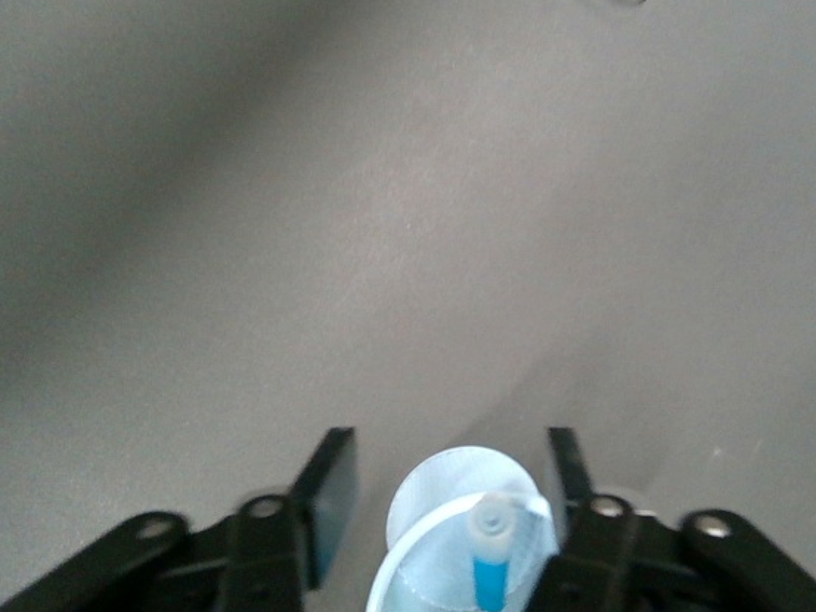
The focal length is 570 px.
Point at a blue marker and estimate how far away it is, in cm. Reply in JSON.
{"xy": [493, 515], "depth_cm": 19.8}
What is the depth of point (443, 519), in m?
0.21
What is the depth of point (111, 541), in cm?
10.4
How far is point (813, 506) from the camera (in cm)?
32.5
